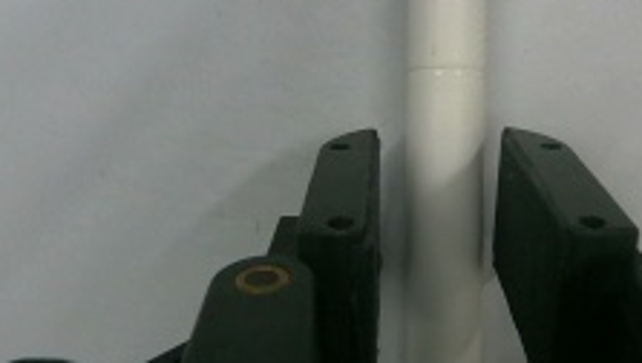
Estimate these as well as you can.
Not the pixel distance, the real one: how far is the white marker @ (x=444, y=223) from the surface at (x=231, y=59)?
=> approx. 4.8 cm
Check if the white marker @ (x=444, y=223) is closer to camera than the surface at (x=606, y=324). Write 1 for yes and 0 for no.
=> 0
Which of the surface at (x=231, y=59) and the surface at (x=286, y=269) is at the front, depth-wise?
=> the surface at (x=286, y=269)
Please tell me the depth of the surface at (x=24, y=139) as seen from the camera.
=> approx. 11.7 cm
